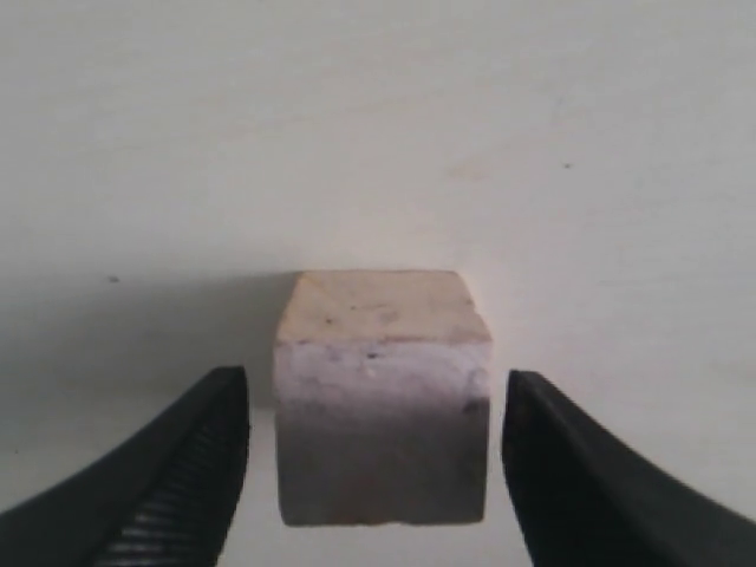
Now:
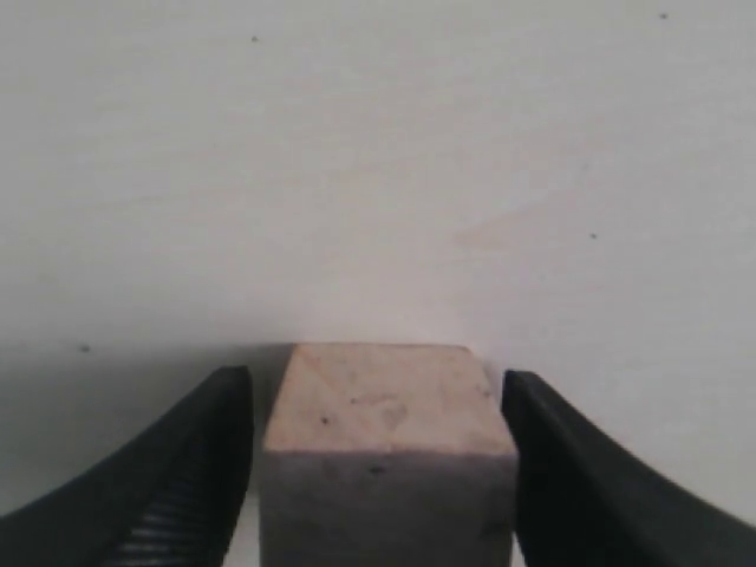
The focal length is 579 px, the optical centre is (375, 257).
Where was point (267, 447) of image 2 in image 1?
[278, 338]
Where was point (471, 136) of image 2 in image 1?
[455, 77]
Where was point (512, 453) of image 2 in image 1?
[488, 340]
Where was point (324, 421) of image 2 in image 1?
[327, 321]
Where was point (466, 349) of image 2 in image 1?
[454, 273]
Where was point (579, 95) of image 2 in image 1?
[551, 36]
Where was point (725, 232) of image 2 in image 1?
[686, 160]
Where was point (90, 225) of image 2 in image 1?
[115, 166]
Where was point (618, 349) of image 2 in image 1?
[591, 270]
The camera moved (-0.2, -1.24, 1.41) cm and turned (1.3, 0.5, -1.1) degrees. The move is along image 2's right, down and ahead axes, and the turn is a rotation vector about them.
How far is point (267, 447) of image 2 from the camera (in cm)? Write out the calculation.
Match in image 1: (278, 338)
Lens distortion: small
Corrected for the turn = (278, 338) rotated by (-1.3, -0.5, 1.1) degrees = (271, 350)
Parallax in y = 350 - 447 = -97 px
Pixels from centre = 350 - 257 = 93 px
Depth = (focal length · move down - pixels from centre · move ahead) / parallax = (579 · (-1.24) - 93 · 1.41) / (-97) = (-717.96 - 131.13) / (-97) = -849.09 / (-97) = 8.8 cm
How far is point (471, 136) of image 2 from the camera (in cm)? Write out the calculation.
Match in image 1: (455, 77)
Lens distortion: small
Corrected for the turn = (455, 77) rotated by (-1.3, -0.5, 1.1) degrees = (453, 93)
Parallax in y = 93 - 136 = -43 px
Pixels from centre = 93 - 257 = -164 px
Depth = (focal length · move down - pixels from centre · move ahead) / parallax = (579 · (-1.24) - (-164) · 1.41) / (-43) = (-717.96 - (-231.24)) / (-43) = -486.72 / (-43) = 11.3 cm
